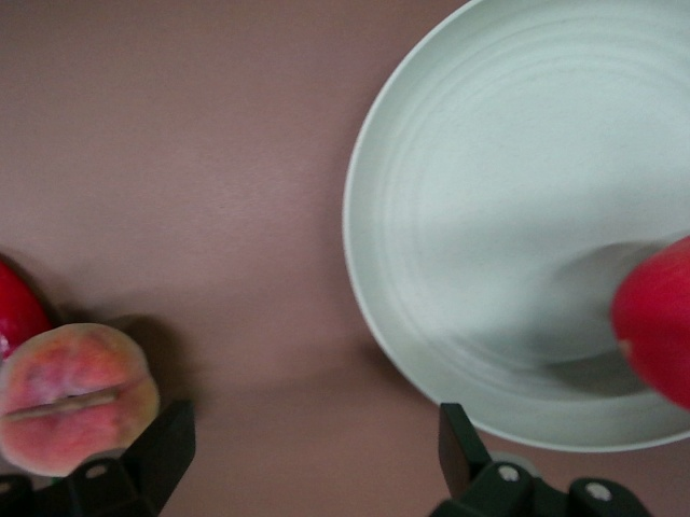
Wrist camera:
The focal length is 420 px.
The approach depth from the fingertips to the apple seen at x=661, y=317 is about 9 mm.
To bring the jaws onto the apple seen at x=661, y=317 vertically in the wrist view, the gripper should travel 35 mm up.
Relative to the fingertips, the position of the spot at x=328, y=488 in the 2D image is lower.
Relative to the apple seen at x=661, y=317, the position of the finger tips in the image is lower.
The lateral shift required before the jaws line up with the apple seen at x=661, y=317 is 140 mm right.
